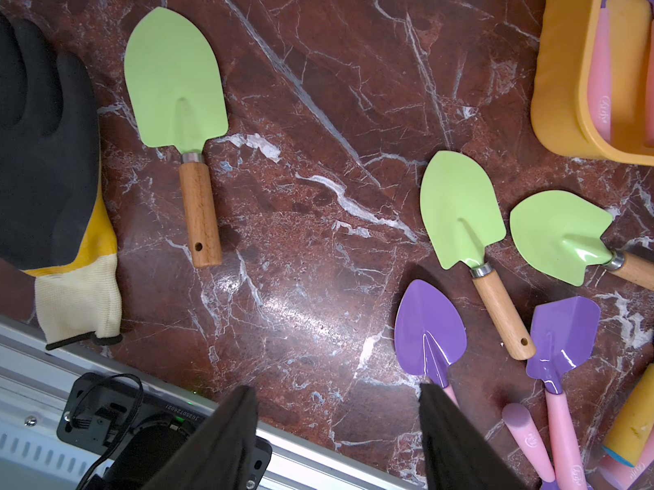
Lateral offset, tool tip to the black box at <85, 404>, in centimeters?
23.3 centimeters to the left
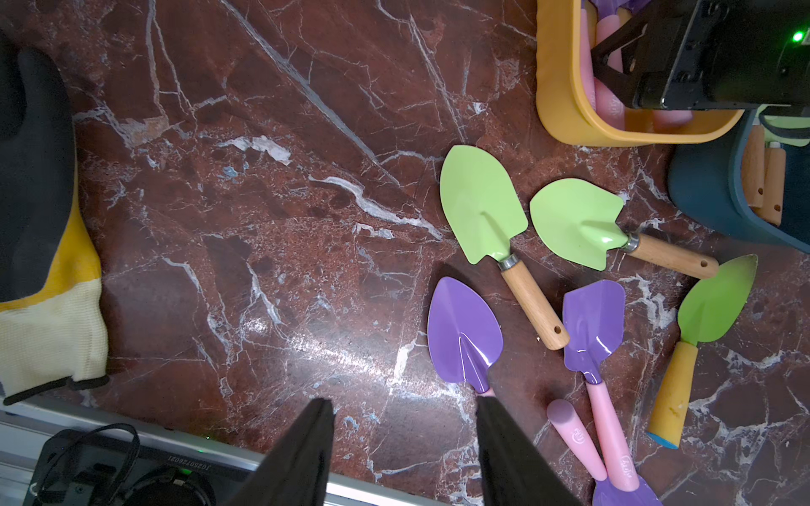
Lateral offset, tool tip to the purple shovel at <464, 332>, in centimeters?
5.7 centimeters to the right
